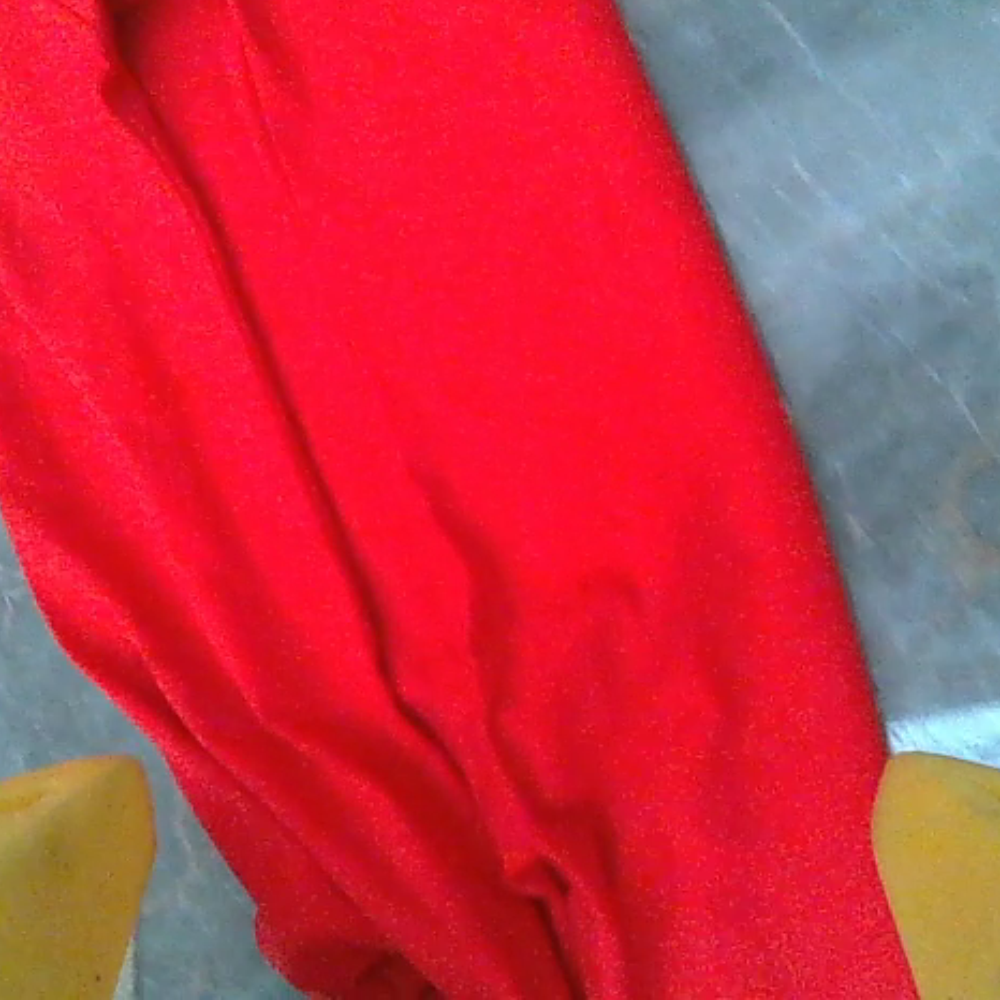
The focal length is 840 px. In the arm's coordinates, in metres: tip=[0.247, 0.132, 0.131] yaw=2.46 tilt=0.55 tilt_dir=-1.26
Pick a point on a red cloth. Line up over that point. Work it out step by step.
Red cloth: pixel (393, 458)
Where the gripper would land: (736, 562)
Error right in the picture ≈ -0.090 m
Error up in the picture ≈ 0.019 m
Picture right, in the arm's axes = (cos(yaw), sin(yaw)) = (cos(2.46), sin(2.46)) = (-0.777, 0.630)
Picture up, in the arm's axes = (-sin(yaw), cos(yaw)) = (-0.630, -0.777)
Move = error right * picture right + error up * picture up = -0.090 * (-0.777, 0.630) + 0.019 * (-0.630, -0.777) = (0.058, -0.071) m
Target = tip + move = (0.247, 0.132) + (0.058, -0.071) = (0.305, 0.061) m
Length of the move = sqrt(0.058^2 + (-0.071)^2) = 0.092 m
Already lined up (within 0.02 m)? 0.092 >= 0.02, so no
